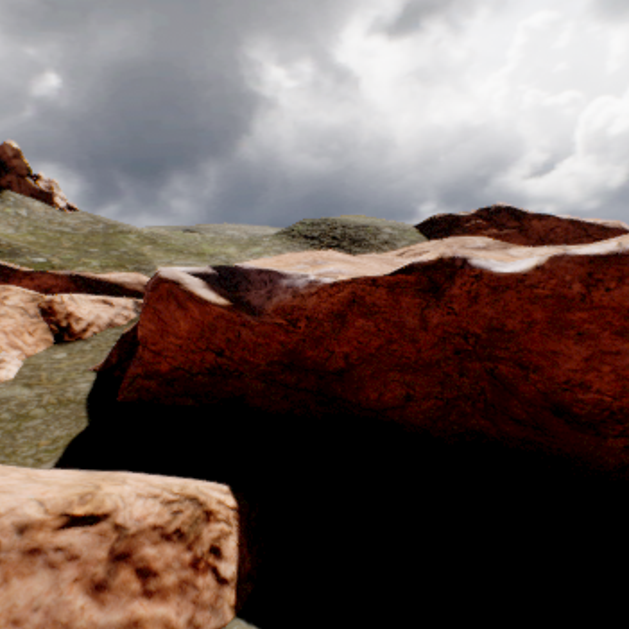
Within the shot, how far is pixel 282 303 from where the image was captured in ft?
63.2

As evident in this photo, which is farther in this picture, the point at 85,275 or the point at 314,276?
the point at 85,275

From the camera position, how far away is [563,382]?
16065 mm

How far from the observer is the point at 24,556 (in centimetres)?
1134

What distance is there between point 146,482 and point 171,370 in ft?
28.5

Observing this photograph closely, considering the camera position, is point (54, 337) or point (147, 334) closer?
point (147, 334)

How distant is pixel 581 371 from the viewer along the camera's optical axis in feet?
51.4

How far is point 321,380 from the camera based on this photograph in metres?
20.5

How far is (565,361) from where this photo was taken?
15758mm

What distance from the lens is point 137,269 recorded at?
4734 centimetres

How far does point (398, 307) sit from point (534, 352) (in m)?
4.16

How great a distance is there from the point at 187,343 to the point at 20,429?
6795 millimetres

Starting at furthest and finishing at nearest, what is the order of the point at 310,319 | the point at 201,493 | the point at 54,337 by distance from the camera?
the point at 54,337 → the point at 310,319 → the point at 201,493

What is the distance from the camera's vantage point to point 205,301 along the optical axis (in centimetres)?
2045

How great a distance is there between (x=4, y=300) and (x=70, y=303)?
334cm

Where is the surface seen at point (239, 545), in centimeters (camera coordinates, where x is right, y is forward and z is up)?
(-179, 1356, -546)

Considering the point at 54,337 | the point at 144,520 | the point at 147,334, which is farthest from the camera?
the point at 54,337

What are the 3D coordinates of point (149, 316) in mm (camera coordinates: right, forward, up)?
(-6224, 21600, -71)

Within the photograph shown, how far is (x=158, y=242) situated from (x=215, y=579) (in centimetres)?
5200

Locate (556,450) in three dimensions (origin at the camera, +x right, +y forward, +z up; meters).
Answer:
(7.54, 17.92, -4.26)

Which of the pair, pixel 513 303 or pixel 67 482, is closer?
pixel 67 482

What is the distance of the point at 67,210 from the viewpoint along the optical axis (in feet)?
234

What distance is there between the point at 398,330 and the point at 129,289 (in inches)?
1000
